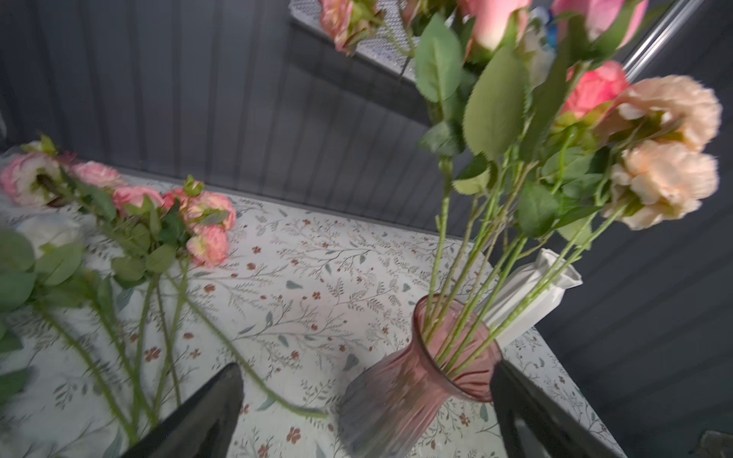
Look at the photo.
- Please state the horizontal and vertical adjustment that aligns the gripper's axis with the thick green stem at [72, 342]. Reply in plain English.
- In the gripper's own frame, pointing the fingers straight at the thick green stem at [72, 342] calls for a shift of 0.330 m left and 0.149 m down.
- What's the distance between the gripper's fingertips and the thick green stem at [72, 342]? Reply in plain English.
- The straight-line distance between the gripper tips and the thick green stem at [72, 342] is 0.391 m.
